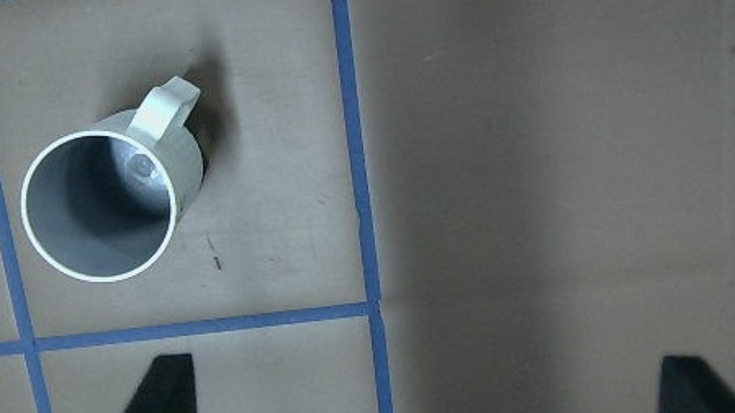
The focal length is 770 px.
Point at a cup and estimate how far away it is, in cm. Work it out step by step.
Pixel: (105, 197)
Edges: (31, 242), (200, 152)
Size in the image = √((200 - 31)² + (242 - 152)²) = 191 px
Physical size ≈ 11.3 cm
Distance from the camera = focal length × physical size / size in the image = 770 × 11.3 / 191 = 45.6 cm
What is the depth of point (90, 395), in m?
0.53
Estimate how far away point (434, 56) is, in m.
0.48
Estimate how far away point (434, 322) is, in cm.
51.4
